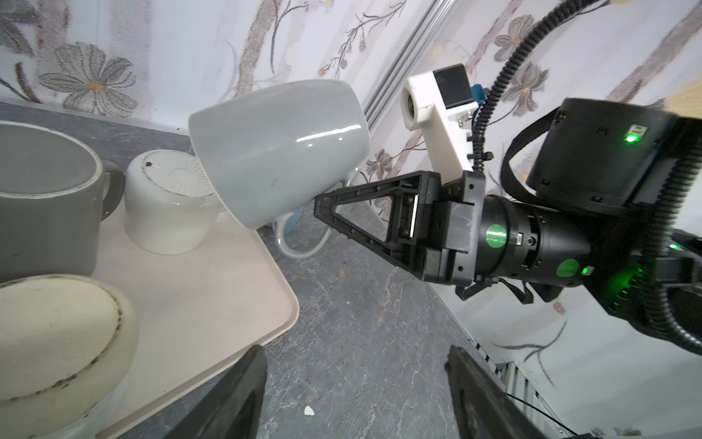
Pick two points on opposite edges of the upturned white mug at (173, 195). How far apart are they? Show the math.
Physical span ≈ 11.5 cm
Opposite edges: (172, 150), (175, 254)
Span in the image = sqrt((175 - 172)^2 + (254 - 150)^2) = 104 px
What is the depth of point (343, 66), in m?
0.632
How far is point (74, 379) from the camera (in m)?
0.130
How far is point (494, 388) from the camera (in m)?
0.072
